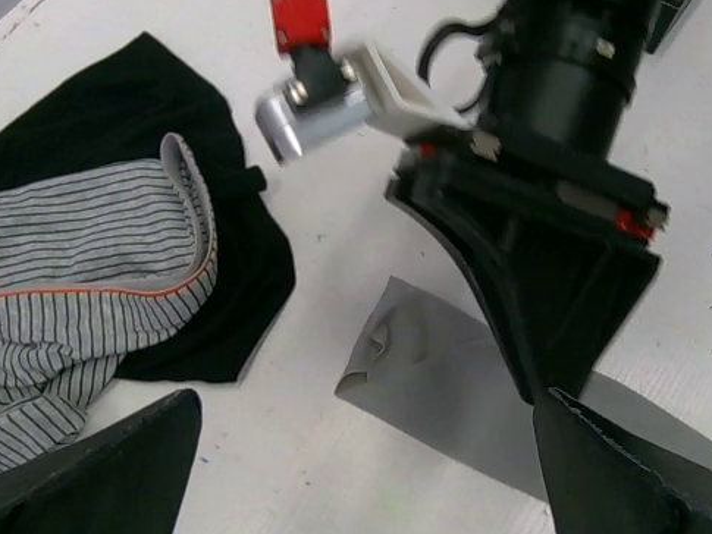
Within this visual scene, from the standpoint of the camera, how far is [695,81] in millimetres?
427

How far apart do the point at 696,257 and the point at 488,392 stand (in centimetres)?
17.3

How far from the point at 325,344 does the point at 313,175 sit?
0.407 ft

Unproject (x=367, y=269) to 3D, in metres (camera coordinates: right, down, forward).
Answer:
(0.008, 0.002, 0.381)

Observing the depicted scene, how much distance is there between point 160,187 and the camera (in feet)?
1.233

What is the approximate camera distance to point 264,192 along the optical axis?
40.9cm

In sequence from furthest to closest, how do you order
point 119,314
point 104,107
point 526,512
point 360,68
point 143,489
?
1. point 104,107
2. point 119,314
3. point 526,512
4. point 360,68
5. point 143,489

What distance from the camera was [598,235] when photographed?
208 mm

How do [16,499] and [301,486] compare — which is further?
[301,486]

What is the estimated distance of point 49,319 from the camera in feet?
1.131

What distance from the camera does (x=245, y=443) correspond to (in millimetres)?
341

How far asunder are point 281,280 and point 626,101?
23.1 centimetres

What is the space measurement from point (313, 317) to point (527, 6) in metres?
0.221

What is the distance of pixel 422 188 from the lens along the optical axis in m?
0.205

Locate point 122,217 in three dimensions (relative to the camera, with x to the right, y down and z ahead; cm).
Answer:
(-14.8, -3.1, 37.8)

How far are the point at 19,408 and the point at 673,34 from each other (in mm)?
520

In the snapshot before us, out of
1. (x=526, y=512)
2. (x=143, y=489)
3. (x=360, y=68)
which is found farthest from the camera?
(x=526, y=512)

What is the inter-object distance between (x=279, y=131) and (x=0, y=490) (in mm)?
141

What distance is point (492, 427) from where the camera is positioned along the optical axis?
33.5 centimetres

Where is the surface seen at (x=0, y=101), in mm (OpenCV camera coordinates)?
(-264, -122, 454)

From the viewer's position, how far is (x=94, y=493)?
9.4 centimetres

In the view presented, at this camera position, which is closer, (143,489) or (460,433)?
(143,489)
